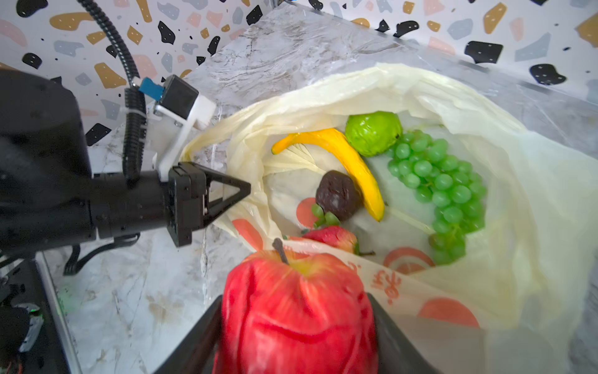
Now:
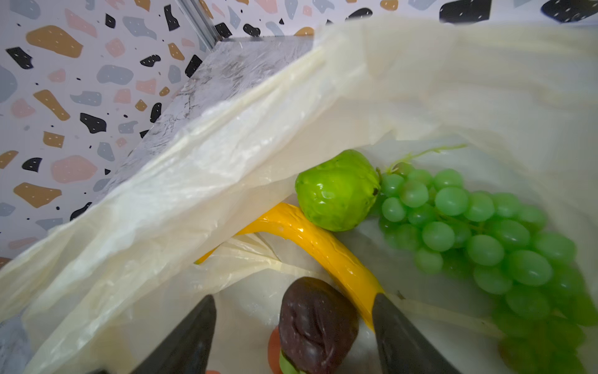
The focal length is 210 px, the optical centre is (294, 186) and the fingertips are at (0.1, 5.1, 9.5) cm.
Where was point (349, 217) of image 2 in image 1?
[376, 144]
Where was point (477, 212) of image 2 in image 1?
[447, 164]
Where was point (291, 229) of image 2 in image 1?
[333, 145]
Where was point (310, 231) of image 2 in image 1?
[348, 147]
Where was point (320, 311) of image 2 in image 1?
[346, 183]
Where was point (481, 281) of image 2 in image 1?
[434, 199]
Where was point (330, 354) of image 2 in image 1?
[347, 205]
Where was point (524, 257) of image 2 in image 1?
[461, 188]
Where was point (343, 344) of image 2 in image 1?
[353, 207]
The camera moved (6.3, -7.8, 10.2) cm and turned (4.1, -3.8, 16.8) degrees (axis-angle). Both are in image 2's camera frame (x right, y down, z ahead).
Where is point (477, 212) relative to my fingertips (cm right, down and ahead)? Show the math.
Same point in image 1: (447, 164)
Lens distortion: small
Corrected for the turn = (447, 164) rotated by (-4.1, 3.8, -16.8) degrees = (456, 131)
Shift in y = 131 - 212 = -81 px
Pixels from centre = 131 - 186 = -55 px
Depth = (focal length * move down - pixels from centre * move ahead) / shift = (210 * (-7.8) - (-55) * 10.2) / (-81) = (-1638 - (-561)) / (-81) = -1077 / (-81) = 13.3 cm
Right of the camera = (x - centre x) * depth / focal length = (477 - 294) * 13.3 / 210 = 11.6 cm
Down from the camera = (y - centre y) * depth / focal length = (212 - 186) * 13.3 / 210 = 1.6 cm
Offset = (right, down, depth) - fingertips = (11.6, 1.6, 13.3) - (0.1, 5.1, 9.5) = (11.5, -3.5, 3.8) cm
Would closing now pinch that exact spot? no
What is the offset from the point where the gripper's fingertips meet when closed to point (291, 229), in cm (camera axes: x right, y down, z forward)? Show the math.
Same point in image 1: (333, 145)
Lens distortion: small, but non-square pixels can throw off triangulation
Estimated depth ≈ 19.1 cm
Right of the camera ≈ -0.3 cm
Down from the camera ≈ 3.7 cm
Offset = (right, down, depth) - fingertips = (-0.3, 3.7, 19.1) - (0.1, 5.1, 9.5) = (-0.4, -1.4, 9.6) cm
Would closing now pinch that exact spot? no
